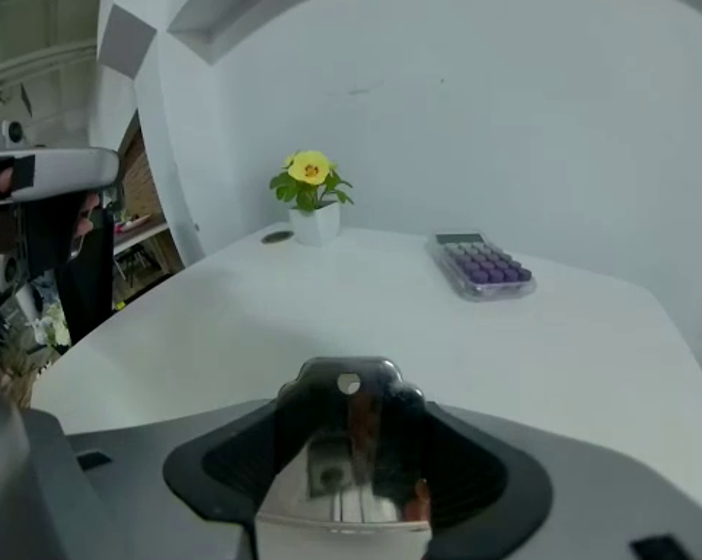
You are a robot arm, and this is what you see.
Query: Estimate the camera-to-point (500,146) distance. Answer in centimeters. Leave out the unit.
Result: 32.0
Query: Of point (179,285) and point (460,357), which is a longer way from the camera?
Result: point (179,285)
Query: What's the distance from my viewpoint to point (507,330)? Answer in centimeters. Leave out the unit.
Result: 18.0
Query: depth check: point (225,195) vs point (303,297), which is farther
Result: point (225,195)
